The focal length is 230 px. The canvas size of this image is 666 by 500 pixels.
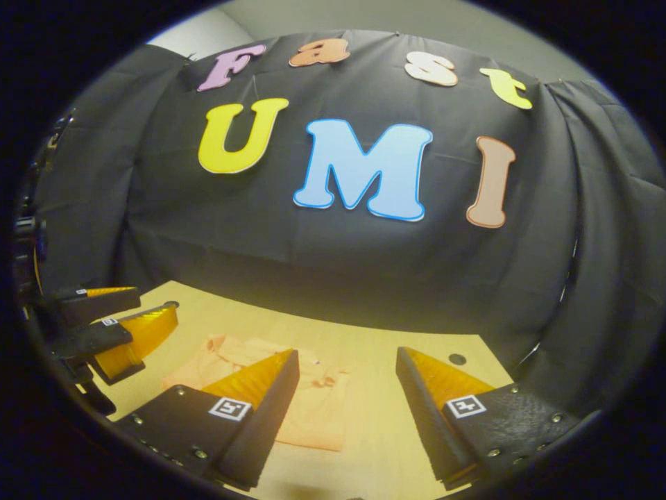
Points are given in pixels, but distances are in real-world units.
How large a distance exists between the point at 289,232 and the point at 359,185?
0.235 m

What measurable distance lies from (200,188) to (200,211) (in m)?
0.089

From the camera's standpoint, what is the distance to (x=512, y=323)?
1.697 feet

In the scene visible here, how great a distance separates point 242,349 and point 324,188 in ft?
1.626

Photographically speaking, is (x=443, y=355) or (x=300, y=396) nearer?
(x=300, y=396)

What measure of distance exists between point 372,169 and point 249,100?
51.0 centimetres

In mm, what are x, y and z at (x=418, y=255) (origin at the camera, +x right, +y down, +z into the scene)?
(228, 15, 557)

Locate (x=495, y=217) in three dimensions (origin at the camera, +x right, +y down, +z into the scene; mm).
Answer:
(452, -110, 489)

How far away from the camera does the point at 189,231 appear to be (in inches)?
25.63

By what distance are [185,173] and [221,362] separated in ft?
2.264

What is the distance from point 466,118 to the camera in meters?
0.438

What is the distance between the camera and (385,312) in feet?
1.980

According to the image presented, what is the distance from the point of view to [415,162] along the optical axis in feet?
1.656

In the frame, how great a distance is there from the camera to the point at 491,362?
419 millimetres

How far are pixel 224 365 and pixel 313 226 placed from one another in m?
0.448

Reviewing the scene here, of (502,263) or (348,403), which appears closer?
(348,403)

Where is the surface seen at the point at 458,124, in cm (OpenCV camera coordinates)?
(34.3, -40.8, 45.1)

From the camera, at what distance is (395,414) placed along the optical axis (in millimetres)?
294

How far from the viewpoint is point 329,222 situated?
0.578 m

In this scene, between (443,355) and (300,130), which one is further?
(300,130)

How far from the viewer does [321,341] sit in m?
0.529
